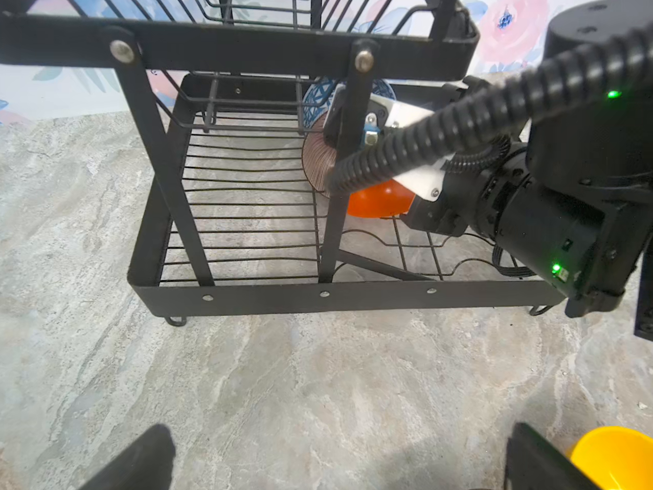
### Say the depth of the grey marble-look tabletop at pixel [17, 354].
About 30.3 cm.

### depth from camera for the spot at [555, 103]
About 7.2 cm.

### Which has the larger depth value, the spot at [371, 82] or the spot at [79, 308]?
The spot at [79, 308].

### Find the distance between the spot at [576, 171] and the camera.
About 14.5 cm.

